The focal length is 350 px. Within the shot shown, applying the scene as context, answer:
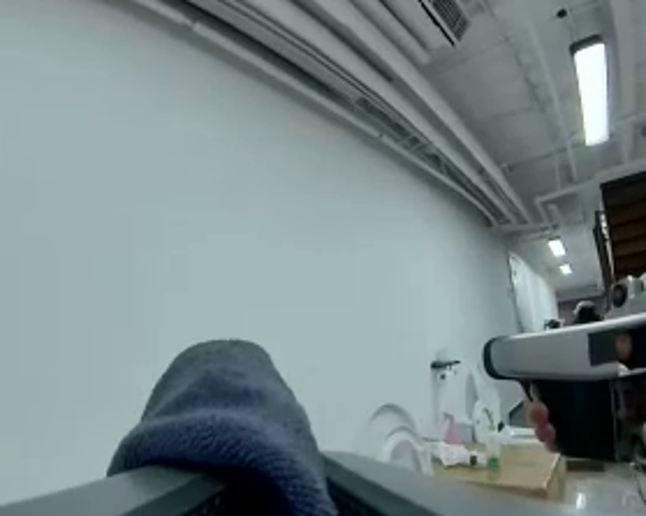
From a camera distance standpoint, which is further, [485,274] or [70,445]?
[485,274]

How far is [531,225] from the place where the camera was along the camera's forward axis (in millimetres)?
4133

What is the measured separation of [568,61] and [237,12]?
217.4cm

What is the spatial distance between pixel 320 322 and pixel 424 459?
0.70 m

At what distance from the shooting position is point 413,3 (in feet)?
4.63

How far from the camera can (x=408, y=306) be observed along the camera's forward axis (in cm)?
215.9

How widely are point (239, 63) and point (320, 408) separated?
159.4cm

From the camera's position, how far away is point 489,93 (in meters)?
2.41

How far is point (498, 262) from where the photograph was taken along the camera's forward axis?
4447 millimetres

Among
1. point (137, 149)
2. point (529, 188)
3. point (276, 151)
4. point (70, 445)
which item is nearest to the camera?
point (70, 445)

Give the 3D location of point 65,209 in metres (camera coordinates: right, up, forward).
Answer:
(-0.699, 0.146, 0.807)

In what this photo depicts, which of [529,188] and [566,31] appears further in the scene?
[529,188]

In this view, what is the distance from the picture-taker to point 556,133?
9.264ft

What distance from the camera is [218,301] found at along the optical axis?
1.13 metres

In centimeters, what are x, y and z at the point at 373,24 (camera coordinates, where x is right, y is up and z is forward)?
(25.4, 107.8, 147.1)

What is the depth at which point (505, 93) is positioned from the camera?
7.847 ft

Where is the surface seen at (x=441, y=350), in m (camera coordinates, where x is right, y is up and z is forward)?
(0.841, -0.642, 2.378)

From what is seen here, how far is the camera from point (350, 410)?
1.51 m

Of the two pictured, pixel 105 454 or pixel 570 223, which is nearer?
pixel 105 454

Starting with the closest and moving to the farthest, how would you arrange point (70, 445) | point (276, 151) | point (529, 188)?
point (70, 445)
point (276, 151)
point (529, 188)

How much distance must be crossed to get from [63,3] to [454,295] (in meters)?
3.06

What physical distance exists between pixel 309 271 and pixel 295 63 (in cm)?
107.9

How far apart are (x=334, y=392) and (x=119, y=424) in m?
0.92
